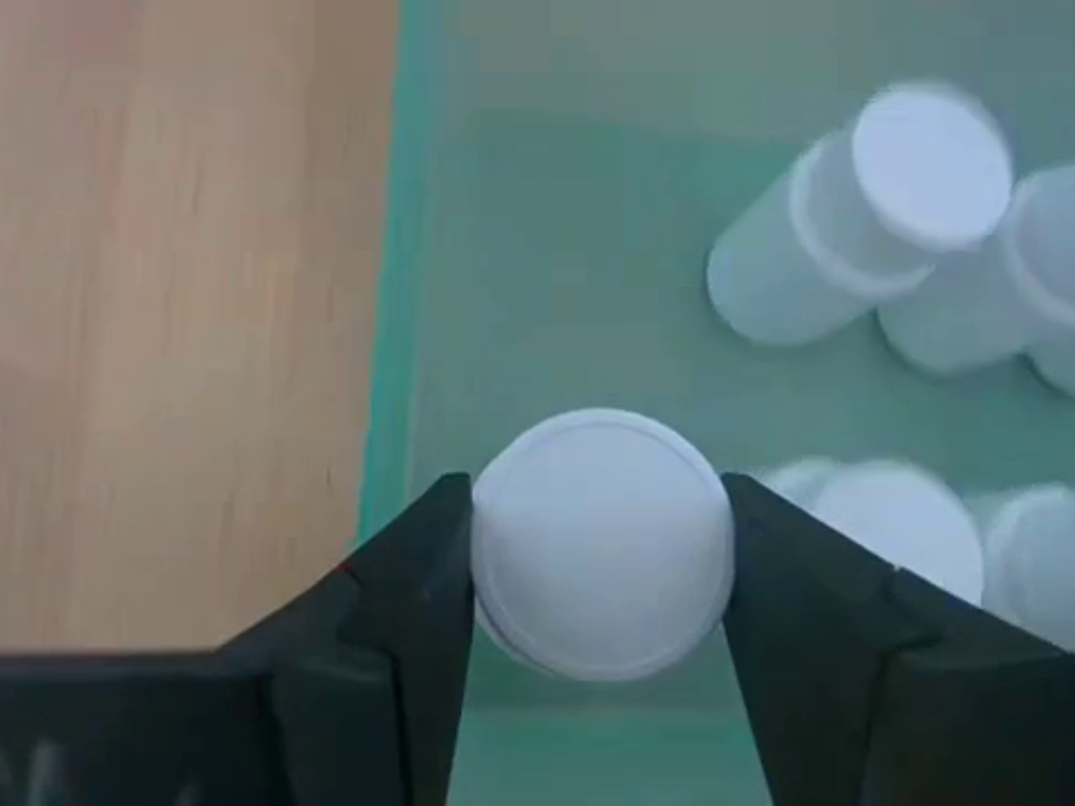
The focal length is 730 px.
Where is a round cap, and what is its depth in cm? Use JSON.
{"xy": [601, 529], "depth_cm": 9.3}
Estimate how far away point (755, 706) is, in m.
0.08
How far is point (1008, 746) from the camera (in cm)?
4.7
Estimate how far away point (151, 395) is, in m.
0.18
